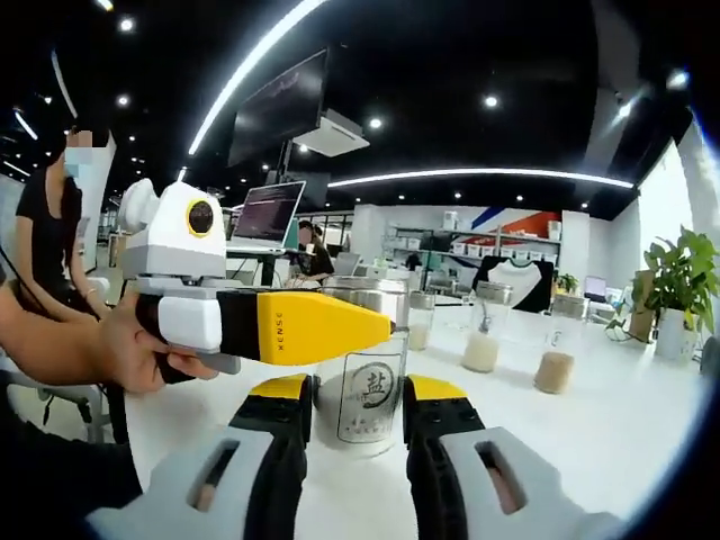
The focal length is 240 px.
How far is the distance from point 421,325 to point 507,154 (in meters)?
4.069

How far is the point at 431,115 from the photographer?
8.755 feet

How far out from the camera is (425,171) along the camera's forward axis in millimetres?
3767

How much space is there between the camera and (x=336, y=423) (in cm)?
9.5

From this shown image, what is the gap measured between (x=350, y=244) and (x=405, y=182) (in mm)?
2014

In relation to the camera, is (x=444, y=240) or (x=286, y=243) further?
(x=444, y=240)

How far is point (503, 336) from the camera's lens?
0.448m

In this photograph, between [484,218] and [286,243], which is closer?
[286,243]

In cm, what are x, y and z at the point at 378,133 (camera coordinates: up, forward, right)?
(221.6, 340.2, 33.8)

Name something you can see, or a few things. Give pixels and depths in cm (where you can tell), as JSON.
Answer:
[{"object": "seasoning bottle", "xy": [362, 388], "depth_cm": 9.4}, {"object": "white table", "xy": [630, 433]}]

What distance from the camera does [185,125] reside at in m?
2.733

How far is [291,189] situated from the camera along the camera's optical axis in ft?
2.487

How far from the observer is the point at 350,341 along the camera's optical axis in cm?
7.8

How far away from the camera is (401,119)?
2927 mm

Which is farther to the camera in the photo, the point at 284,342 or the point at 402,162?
the point at 402,162

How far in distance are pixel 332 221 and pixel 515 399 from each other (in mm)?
6088

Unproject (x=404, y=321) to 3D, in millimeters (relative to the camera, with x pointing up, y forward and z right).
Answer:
(-23, 101, 20)

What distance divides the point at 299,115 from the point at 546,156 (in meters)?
3.959
